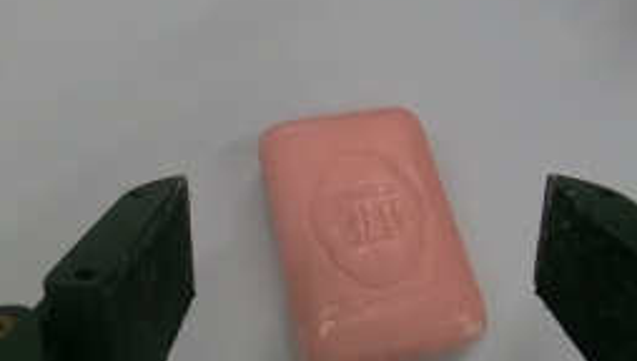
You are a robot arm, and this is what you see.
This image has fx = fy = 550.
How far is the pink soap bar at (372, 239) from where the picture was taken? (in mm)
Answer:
I'd say 152 mm.
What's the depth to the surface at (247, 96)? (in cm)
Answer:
Approximately 20.4 cm.
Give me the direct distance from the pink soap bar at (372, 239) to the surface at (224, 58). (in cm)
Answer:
Roughly 10.2 cm.
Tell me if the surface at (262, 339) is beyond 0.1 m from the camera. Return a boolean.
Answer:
True
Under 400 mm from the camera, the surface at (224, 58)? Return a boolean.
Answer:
True
